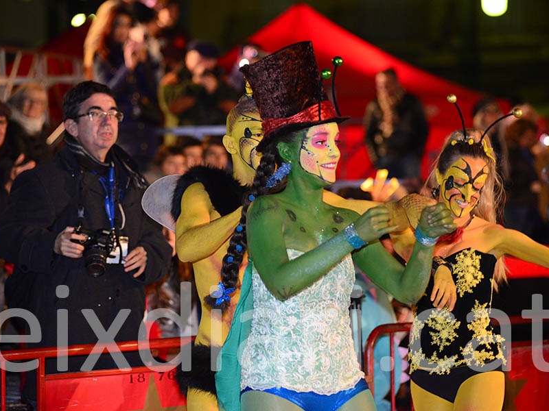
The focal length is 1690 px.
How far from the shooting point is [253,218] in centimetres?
603

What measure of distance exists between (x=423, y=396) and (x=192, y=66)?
887 centimetres

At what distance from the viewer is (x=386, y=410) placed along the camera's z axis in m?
10.7

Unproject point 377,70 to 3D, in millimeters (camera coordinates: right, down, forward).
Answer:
(1266, -1673, 20898)

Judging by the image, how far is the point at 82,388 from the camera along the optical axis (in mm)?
8487

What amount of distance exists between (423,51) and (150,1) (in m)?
24.3

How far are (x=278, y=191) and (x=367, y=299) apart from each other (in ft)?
16.7

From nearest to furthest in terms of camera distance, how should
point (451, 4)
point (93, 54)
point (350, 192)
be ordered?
point (350, 192) < point (93, 54) < point (451, 4)

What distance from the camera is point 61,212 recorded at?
890cm

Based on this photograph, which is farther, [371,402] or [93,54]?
[93,54]

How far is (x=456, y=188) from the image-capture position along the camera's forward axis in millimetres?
8153

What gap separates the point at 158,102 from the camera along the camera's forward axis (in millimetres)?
16604

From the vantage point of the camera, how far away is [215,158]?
14271 millimetres

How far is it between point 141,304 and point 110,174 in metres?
0.73

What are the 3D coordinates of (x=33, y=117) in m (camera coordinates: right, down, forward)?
(-1.94, -0.71, 13.61)

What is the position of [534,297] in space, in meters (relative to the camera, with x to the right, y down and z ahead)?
(1.72, 0.61, 11.24)

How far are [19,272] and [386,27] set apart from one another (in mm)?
34677

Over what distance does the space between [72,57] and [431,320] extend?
12036 mm

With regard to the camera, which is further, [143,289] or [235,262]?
[143,289]

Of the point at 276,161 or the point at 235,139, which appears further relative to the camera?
the point at 235,139

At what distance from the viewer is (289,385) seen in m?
5.90

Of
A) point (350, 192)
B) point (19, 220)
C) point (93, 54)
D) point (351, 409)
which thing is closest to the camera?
point (351, 409)

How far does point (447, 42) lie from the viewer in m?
42.0
